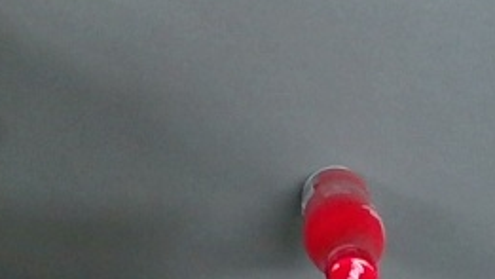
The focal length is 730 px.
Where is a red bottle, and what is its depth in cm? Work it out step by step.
Position in the image: (346, 232)
Edges: (304, 234), (384, 234)
Apparent size = 384 - 304 = 80 px
Physical size ≈ 5.0 cm
Distance = focal length · physical size / apparent size = 730 · 5.0 / 80 = 45.6 cm
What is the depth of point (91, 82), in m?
0.58
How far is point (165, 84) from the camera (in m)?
0.58
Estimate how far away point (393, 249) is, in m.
0.59
